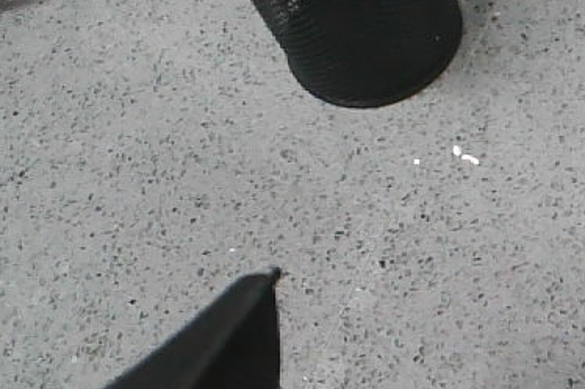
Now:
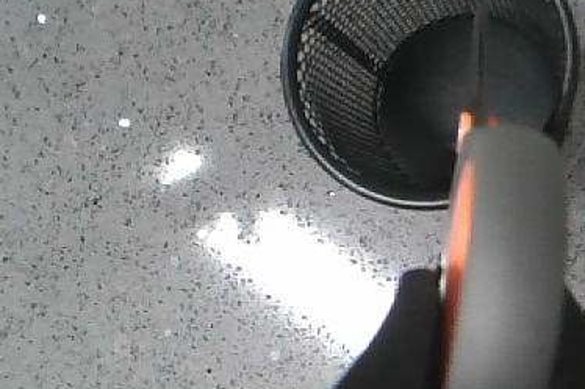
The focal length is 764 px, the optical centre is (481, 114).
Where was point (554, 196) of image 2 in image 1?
moved
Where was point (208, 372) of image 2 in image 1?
[128, 301]
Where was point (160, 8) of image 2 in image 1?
[90, 9]
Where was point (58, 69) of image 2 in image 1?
out of view
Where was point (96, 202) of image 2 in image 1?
[19, 172]
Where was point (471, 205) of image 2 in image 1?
moved
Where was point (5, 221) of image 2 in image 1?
out of view
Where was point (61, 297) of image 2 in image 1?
out of view
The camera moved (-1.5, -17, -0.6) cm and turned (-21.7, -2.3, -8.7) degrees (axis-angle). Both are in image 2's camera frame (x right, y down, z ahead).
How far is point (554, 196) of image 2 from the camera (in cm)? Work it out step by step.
Same point in image 1: it moved, so can't triangulate
Depth by eye ≈ 8.4 cm
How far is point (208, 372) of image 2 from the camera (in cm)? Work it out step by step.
Same point in image 1: (128, 301)
Lens distortion: small
Corrected for the turn = (128, 301) rotated by (21.7, 2.3, 8.7) degrees = (165, -44)
Shift in y = -44 − 372 = -416 px
Pixels from centre = -44 − 114 = -158 px
Depth = (focal length × move down − pixels from centre × move ahead) ÷ shift = (764 × (-17) − (-158) × (-0.6)) ÷ (-416) = (-12988 − 94.8) ÷ (-416) = -13082.8 ÷ (-416) = 31.4 cm
